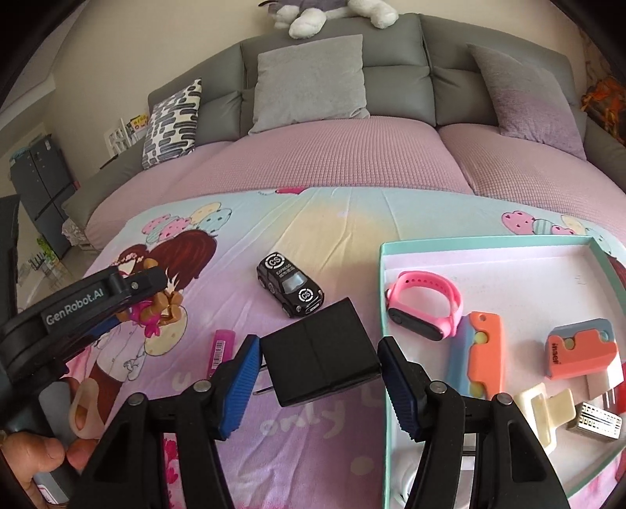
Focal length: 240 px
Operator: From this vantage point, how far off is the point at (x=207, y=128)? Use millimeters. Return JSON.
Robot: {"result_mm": 853}
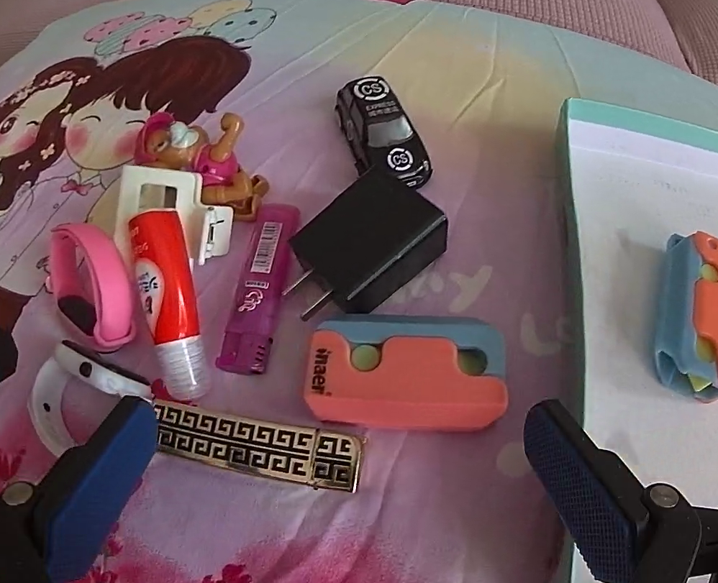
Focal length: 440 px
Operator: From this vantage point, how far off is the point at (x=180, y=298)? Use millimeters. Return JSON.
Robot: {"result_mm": 156}
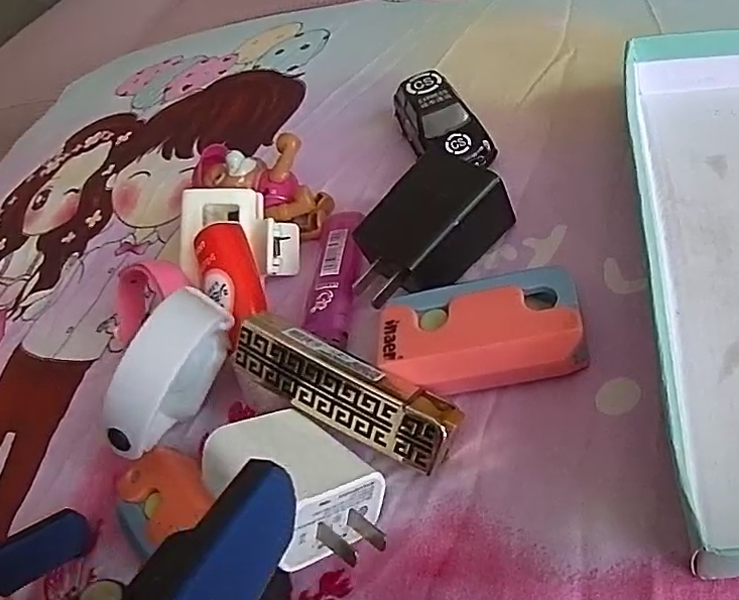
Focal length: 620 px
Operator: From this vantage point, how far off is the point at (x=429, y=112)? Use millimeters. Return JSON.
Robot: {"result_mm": 272}
